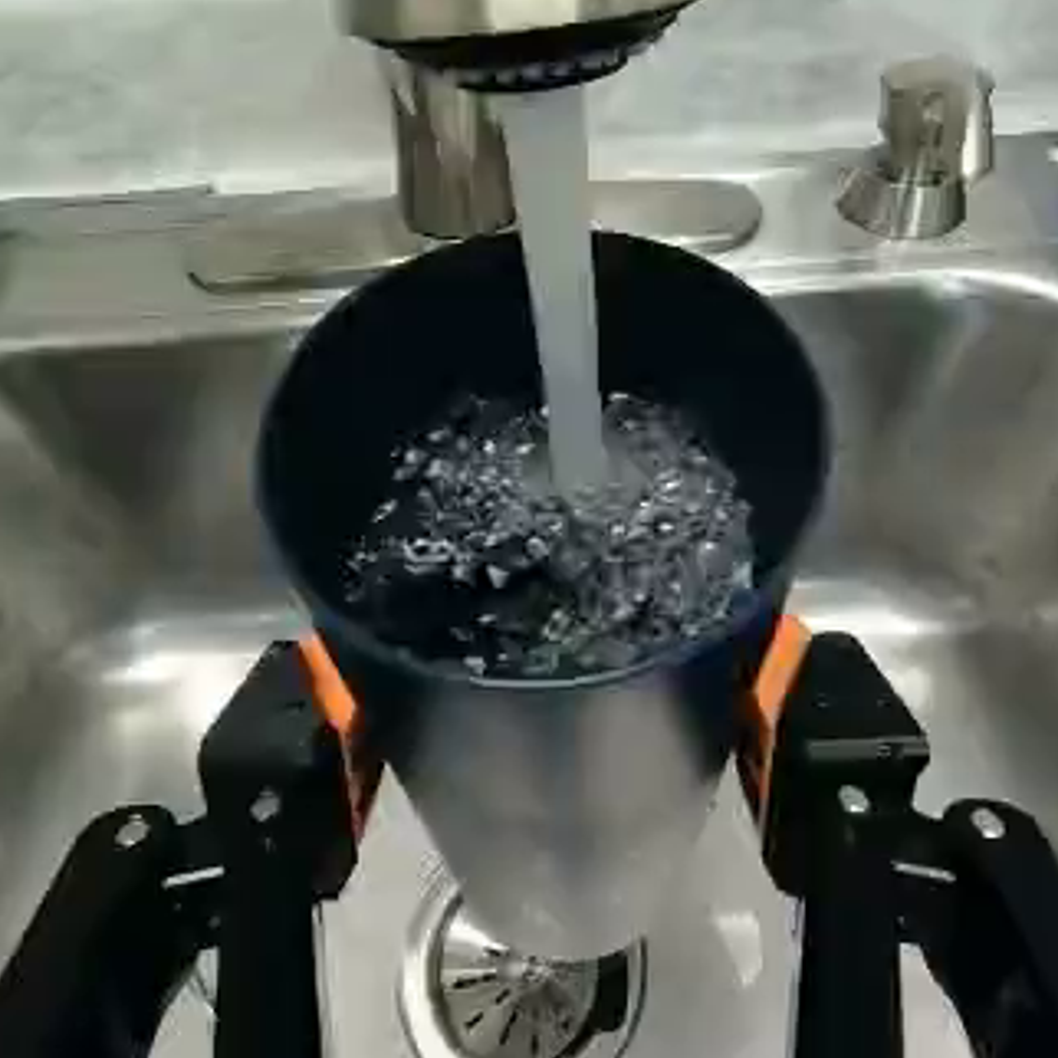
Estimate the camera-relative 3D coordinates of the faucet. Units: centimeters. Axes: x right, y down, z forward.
(14.9, -11.3, 33.1)
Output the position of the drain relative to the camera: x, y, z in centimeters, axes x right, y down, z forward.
(-1.6, 25.3, 34.9)
